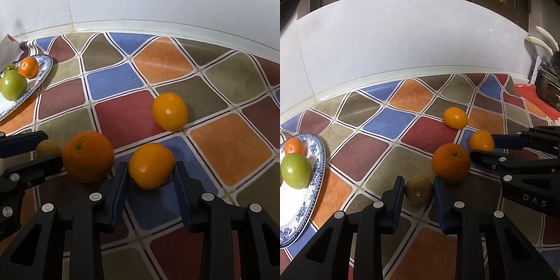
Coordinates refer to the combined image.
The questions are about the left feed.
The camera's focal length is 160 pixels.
the round orange citrus fruit at column 170, row 111 width (real): 31 millimetres
the round orange citrus fruit at column 170, row 111 depth value: 143 millimetres
